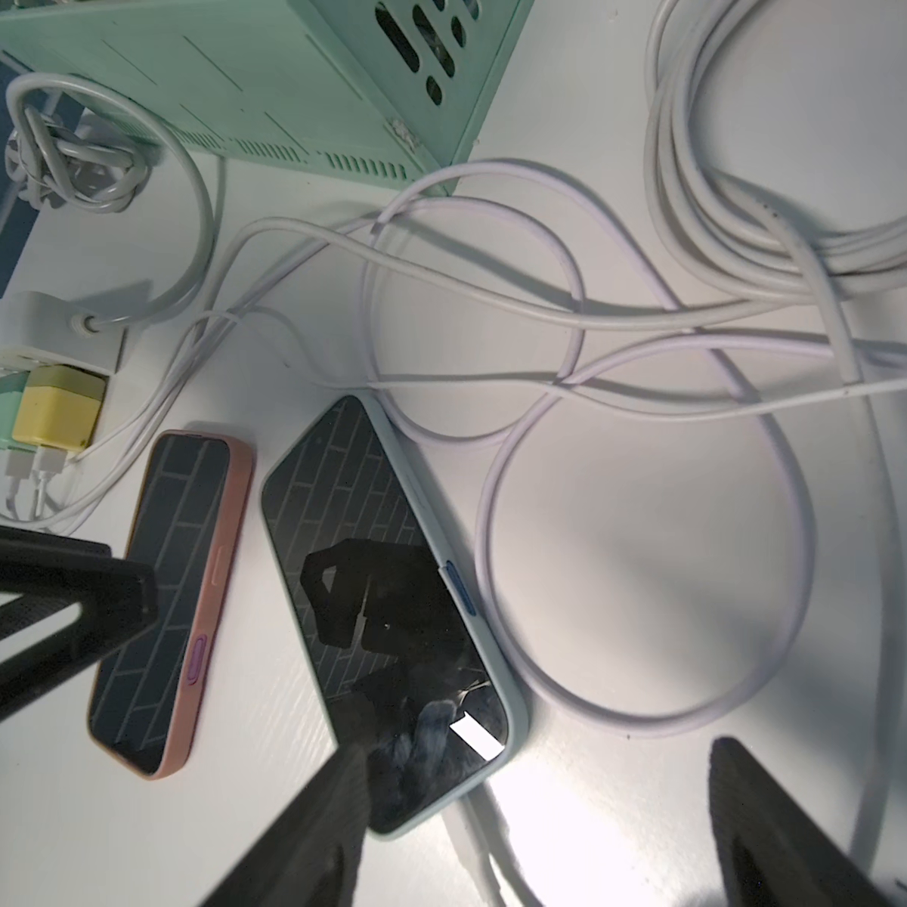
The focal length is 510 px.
the power strip at (19, 342) distance (gripper tips): 36 centimeters
